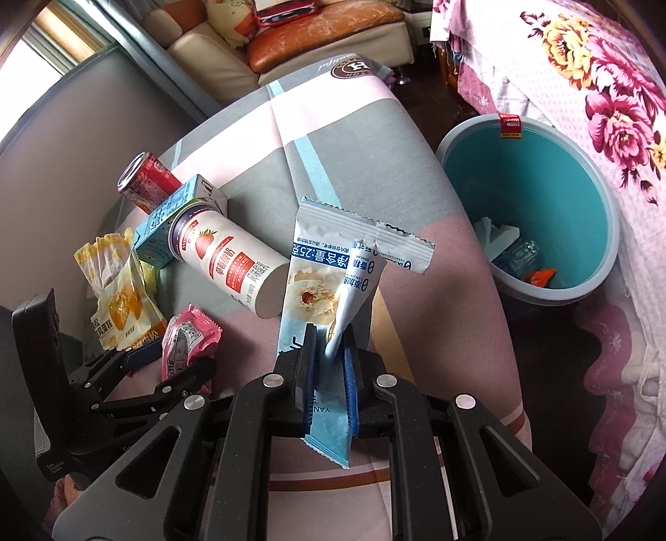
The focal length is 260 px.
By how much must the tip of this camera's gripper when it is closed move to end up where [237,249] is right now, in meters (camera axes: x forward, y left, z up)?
(0.030, 0.060, 0.049)

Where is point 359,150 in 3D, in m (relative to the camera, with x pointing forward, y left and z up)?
(0.208, -0.027, 0.104)

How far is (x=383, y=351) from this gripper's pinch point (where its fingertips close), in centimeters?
3.8

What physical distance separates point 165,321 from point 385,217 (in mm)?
229

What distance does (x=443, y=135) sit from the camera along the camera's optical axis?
30.47 inches

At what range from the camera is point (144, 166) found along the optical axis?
0.653 feet

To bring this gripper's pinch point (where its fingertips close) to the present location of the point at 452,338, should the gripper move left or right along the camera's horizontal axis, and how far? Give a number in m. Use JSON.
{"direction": "right", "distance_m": 0.071}

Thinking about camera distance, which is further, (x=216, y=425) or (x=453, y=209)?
(x=453, y=209)

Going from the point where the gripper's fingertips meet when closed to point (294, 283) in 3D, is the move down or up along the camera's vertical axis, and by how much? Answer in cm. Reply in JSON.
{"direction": "up", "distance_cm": 2.9}

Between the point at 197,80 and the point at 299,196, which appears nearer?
the point at 299,196

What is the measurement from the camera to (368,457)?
4.91 inches

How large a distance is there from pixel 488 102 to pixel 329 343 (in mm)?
649

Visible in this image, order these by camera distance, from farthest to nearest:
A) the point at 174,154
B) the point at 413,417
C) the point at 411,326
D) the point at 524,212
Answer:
1. the point at 174,154
2. the point at 524,212
3. the point at 411,326
4. the point at 413,417

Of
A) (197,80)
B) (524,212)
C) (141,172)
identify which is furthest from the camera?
(197,80)

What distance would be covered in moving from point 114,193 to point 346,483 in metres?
0.792

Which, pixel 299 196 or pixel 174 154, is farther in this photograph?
pixel 174 154

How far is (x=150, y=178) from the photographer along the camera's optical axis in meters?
0.210

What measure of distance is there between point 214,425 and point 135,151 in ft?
2.988

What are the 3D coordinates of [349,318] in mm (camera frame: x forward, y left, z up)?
(103, -8, -20)

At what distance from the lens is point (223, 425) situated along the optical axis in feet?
0.210

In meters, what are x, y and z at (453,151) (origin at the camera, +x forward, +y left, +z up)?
(0.246, -0.142, 0.134)

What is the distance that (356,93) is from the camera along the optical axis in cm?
24.2

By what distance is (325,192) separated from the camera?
204 mm

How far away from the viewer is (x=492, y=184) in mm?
316

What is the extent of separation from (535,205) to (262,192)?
399 mm

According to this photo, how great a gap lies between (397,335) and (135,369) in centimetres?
22.5

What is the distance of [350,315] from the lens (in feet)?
0.336
